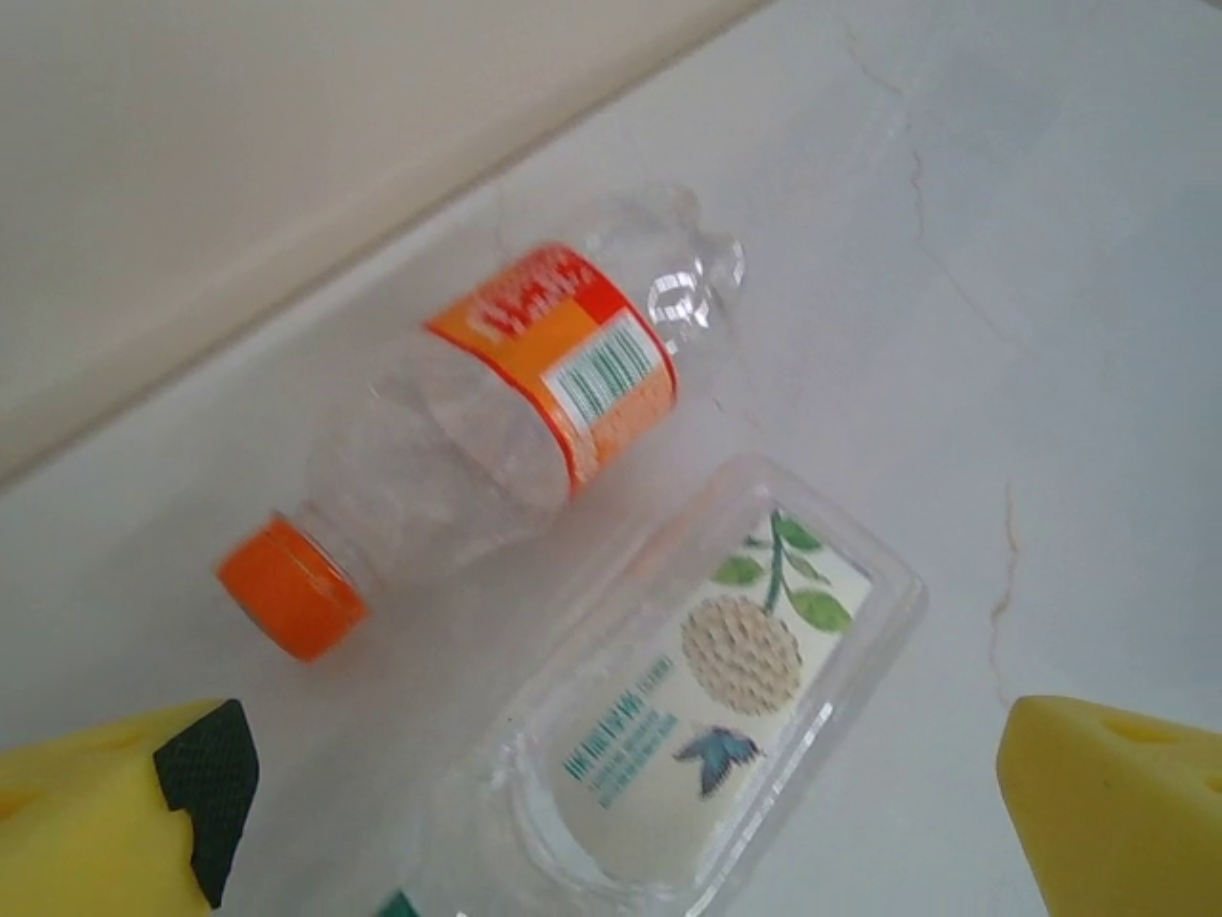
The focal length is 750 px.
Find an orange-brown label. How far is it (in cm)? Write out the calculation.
Position in the image: (548, 323)
Edges: (496, 278), (638, 435)
Apparent span = √((638 - 496)² + (435 - 278)²) = 212 px
True span ≈ 5.3 cm
Depth = focal length · true span / apparent span = 750 · 5.3 / 212 = 18.8 cm
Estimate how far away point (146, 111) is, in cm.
17.3
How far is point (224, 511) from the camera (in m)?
0.202
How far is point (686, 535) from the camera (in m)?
0.164
